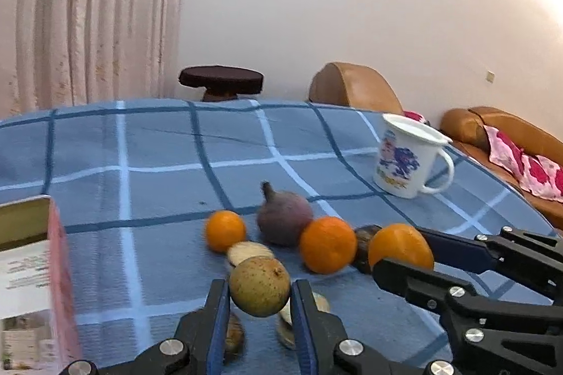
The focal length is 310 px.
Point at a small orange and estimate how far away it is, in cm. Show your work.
Pixel: (327, 245)
Opposite edges: (301, 256), (354, 233)
Size in pixels = sqrt((354 - 301)**2 + (256 - 233)**2) = 58 px
True size ~ 4.8 cm
Distance from the camera = focal length * true size / size in pixels = 310 * 4.8 / 58 = 25.7 cm
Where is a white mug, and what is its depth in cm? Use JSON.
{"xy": [409, 149], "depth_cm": 35.3}
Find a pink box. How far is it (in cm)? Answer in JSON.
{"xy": [28, 221], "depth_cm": 20.9}
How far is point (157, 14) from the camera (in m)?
1.82
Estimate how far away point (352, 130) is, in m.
0.50
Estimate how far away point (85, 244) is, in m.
0.24
